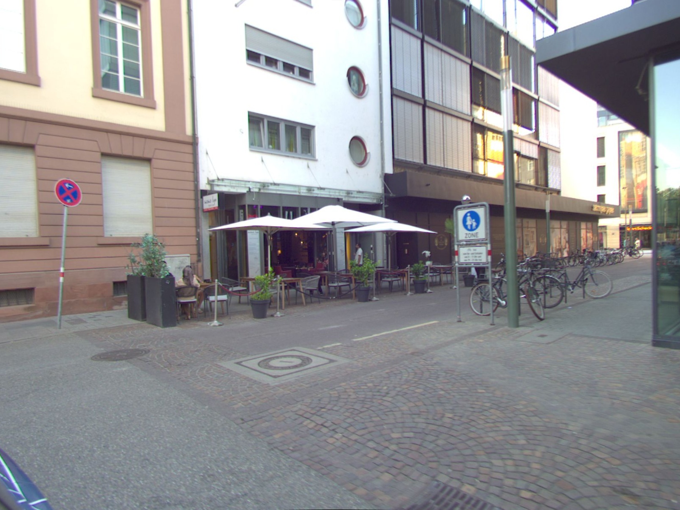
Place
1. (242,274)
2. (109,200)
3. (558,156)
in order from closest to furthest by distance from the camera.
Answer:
(109,200) → (242,274) → (558,156)

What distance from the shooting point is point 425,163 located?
20.8 metres

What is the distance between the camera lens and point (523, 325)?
7.13m

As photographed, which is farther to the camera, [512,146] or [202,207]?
[202,207]

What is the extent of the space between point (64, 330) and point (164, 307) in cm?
195

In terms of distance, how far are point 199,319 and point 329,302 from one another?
3.74 meters

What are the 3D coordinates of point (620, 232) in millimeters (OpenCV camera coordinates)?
(39475, -3037, 59691)

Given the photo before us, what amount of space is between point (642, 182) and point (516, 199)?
212ft

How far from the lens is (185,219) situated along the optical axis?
12.6m

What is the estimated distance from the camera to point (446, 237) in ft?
72.1

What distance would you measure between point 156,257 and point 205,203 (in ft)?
14.1

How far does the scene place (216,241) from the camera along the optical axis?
1562 centimetres

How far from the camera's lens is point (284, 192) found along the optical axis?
15.1 metres

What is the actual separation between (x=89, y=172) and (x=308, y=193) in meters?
7.24

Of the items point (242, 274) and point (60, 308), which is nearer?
point (60, 308)

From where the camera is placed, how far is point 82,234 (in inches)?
425

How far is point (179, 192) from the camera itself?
12.5m

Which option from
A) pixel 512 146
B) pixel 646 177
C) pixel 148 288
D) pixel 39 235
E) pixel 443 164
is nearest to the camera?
pixel 512 146

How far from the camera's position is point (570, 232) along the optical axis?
1345 inches

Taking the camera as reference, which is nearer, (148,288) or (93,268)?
(148,288)

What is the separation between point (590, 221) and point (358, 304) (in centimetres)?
3415

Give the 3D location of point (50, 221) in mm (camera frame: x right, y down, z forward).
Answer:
(-7058, -786, 10322)

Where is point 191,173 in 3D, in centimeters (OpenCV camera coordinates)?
(-448, -240, 1276)
